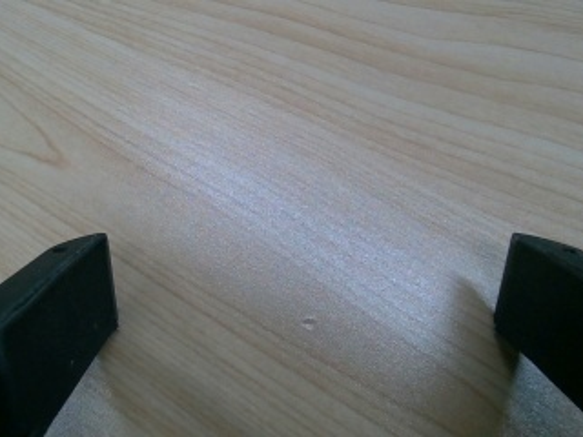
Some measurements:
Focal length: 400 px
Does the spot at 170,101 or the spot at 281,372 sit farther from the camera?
My answer is the spot at 170,101.

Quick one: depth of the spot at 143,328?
Its depth is about 0.095 meters.

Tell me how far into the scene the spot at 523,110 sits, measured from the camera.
Depth: 0.130 meters.

